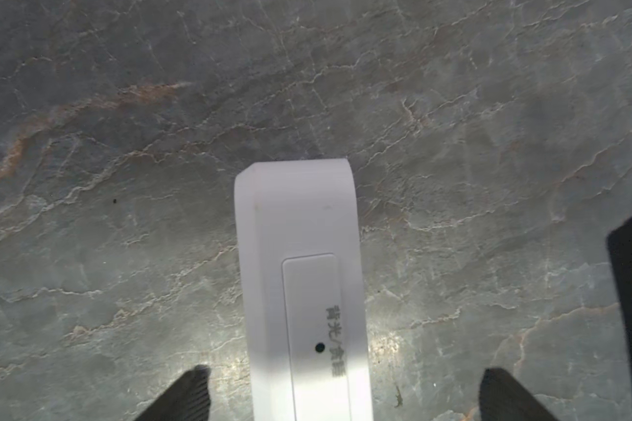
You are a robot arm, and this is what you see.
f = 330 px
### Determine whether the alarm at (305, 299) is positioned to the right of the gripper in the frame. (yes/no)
No.

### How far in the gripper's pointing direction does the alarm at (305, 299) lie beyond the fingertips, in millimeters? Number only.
31

